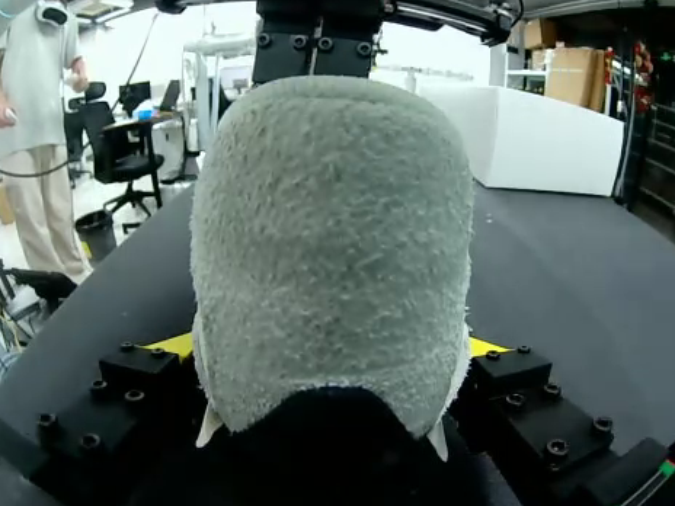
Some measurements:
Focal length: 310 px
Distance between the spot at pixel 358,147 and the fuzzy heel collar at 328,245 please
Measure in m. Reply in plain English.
approx 0.018 m
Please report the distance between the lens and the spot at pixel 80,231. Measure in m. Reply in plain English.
Its depth is about 1.238 m.
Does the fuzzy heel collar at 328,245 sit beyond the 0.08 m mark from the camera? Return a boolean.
false
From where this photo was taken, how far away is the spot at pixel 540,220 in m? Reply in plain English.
Approximately 0.298 m.
